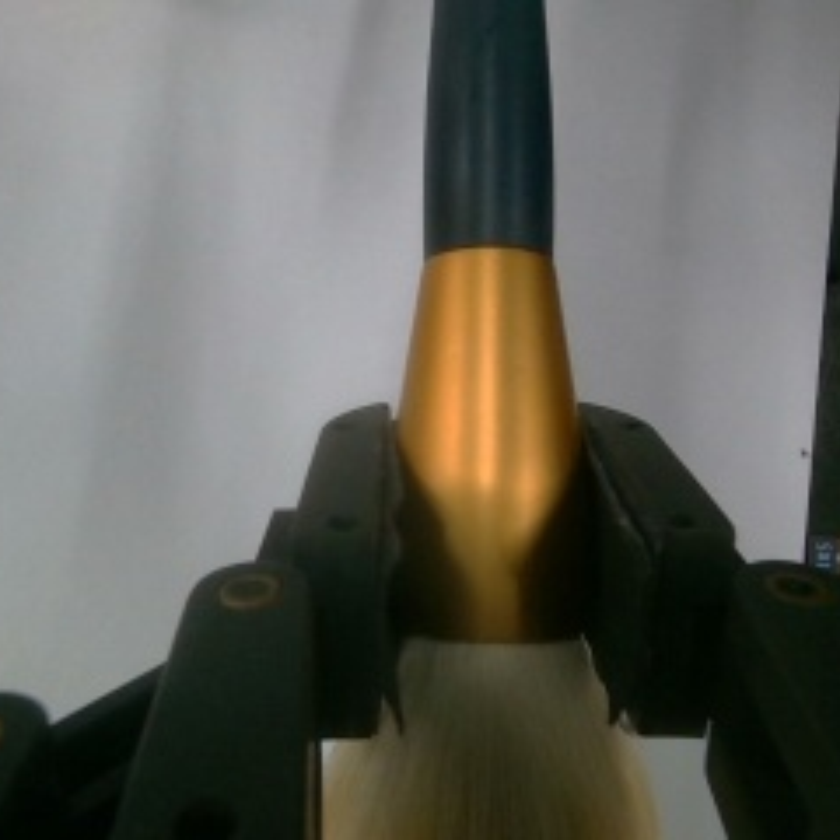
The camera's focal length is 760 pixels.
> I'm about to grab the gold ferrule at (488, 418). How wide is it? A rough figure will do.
Close to 2 centimetres.
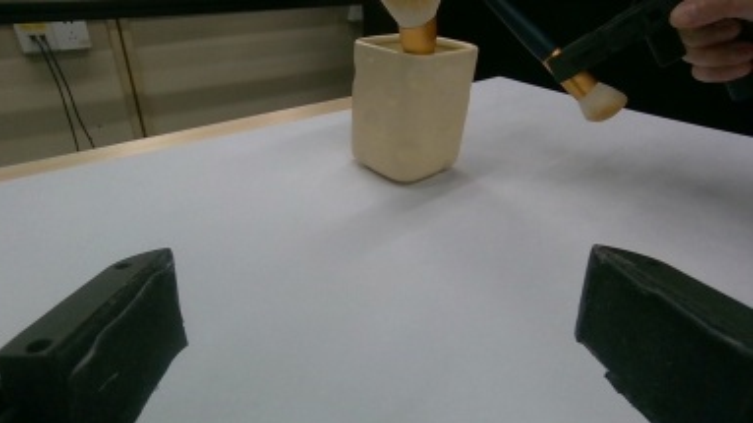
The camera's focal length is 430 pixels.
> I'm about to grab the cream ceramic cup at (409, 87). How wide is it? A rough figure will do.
Close to 10 centimetres.
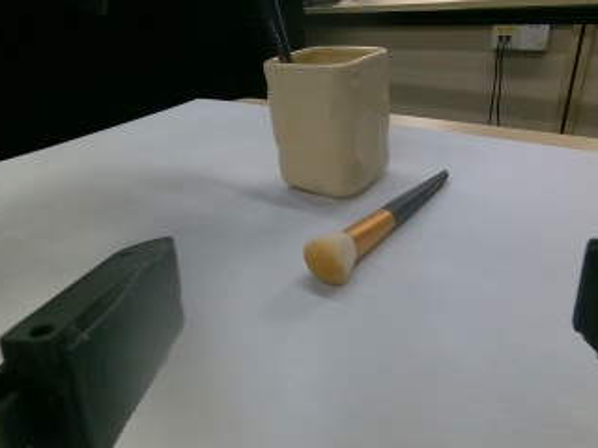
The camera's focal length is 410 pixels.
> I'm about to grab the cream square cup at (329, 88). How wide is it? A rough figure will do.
Close to 10 centimetres.
